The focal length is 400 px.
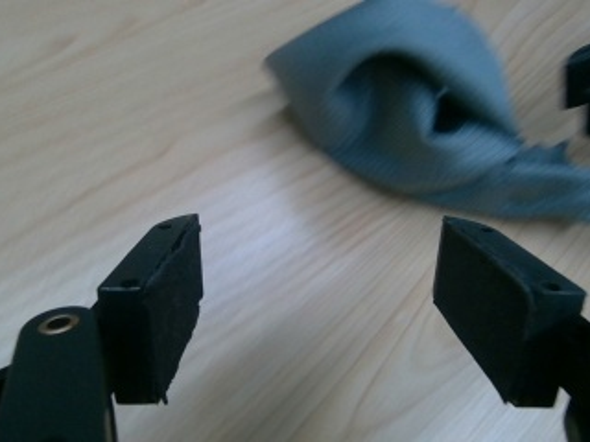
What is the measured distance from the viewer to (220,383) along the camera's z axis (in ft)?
0.405

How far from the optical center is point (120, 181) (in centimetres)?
15.9

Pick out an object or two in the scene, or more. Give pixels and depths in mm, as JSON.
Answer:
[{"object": "cloth", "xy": [432, 120], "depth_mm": 160}]

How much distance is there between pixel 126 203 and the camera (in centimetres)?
15.4

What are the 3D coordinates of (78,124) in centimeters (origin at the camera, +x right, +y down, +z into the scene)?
(-9.6, -4.3, 17.2)

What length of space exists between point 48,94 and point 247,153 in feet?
0.319

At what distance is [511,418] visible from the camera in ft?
0.427

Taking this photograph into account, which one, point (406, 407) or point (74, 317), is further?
point (406, 407)

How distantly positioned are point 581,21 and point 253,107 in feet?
0.826

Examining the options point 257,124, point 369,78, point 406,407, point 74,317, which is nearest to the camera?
point 74,317

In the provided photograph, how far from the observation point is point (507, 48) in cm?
25.2

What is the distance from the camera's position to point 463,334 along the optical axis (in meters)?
0.088

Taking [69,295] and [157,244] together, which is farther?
[69,295]

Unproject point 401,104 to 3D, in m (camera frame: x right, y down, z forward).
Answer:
(0.041, -0.046, 0.158)

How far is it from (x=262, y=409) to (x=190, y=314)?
0.170 feet

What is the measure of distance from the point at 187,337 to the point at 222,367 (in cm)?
4.6

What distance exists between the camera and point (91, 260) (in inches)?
5.49

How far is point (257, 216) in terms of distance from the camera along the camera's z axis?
15.9 cm
